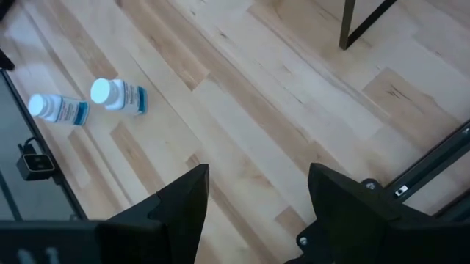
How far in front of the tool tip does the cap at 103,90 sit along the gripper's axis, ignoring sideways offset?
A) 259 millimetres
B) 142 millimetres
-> A
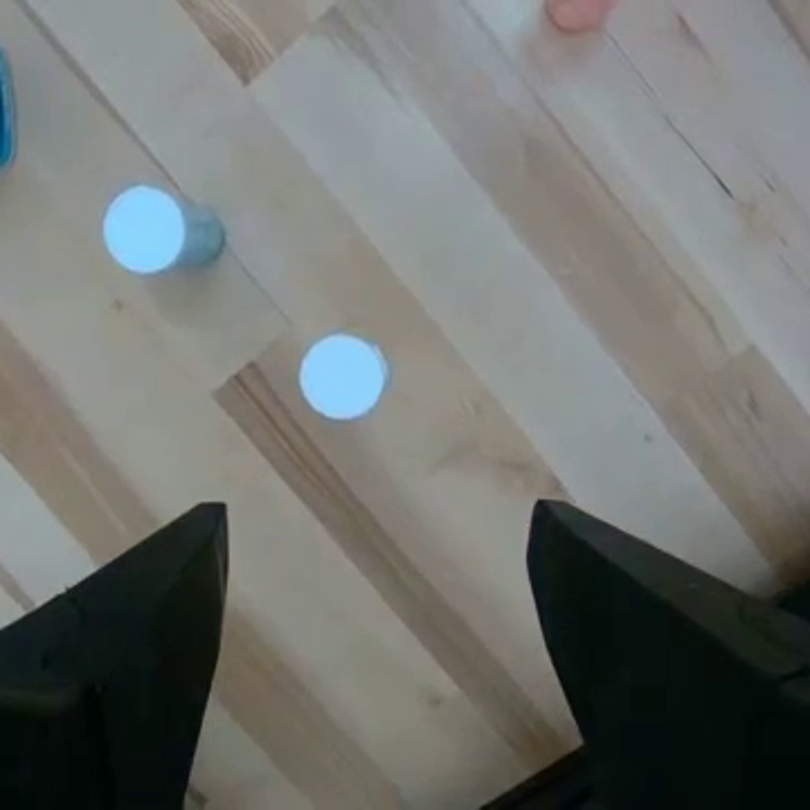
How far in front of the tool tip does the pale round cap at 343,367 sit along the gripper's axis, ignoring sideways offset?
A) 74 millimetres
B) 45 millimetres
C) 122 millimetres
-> C
